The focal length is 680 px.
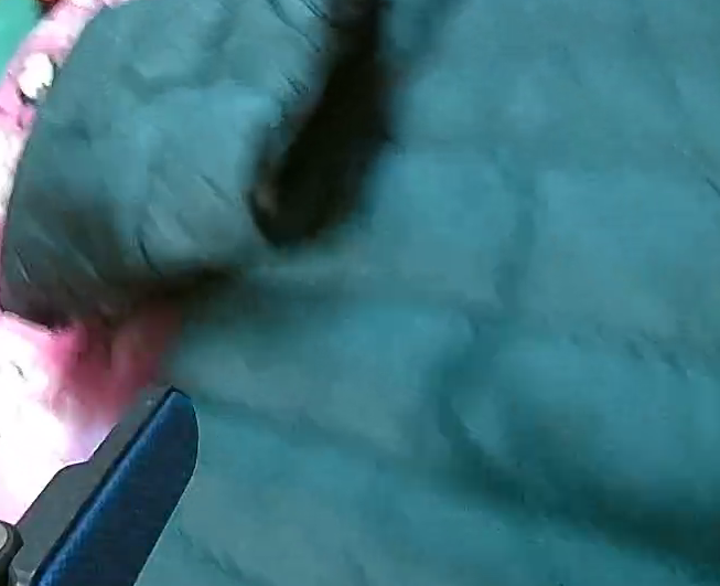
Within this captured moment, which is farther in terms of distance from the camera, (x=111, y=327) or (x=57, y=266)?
(x=111, y=327)

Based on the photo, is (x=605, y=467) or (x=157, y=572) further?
(x=157, y=572)

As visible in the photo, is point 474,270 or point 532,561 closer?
point 532,561

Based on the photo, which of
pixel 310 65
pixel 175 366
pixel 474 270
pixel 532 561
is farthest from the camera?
pixel 175 366

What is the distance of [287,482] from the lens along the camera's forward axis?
0.613 feet

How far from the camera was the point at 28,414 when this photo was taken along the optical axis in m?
0.32

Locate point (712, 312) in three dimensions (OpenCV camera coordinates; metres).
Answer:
(0.083, 0.007, 0.147)

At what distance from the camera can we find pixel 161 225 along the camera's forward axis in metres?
0.21

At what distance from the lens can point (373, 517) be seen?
16.8cm

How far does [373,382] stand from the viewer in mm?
186

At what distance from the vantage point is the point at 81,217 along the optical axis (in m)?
0.23

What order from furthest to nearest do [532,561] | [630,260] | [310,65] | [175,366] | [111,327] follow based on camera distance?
1. [111,327]
2. [175,366]
3. [310,65]
4. [630,260]
5. [532,561]

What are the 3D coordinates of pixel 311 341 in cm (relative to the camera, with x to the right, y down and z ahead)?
(-1.5, 1.5, 20.4)

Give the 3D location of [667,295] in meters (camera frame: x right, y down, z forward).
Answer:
(0.075, 0.002, 0.155)

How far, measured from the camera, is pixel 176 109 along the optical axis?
0.22 metres

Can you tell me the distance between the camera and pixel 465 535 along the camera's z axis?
0.504 feet

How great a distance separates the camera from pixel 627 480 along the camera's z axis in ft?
0.46

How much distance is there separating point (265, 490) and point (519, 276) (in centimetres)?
9.4

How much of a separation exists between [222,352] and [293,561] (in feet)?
0.25

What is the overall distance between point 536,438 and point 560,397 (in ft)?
0.04

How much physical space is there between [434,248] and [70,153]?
0.15 meters

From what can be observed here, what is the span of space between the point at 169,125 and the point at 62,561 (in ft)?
0.56

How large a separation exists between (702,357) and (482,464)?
2.30 inches
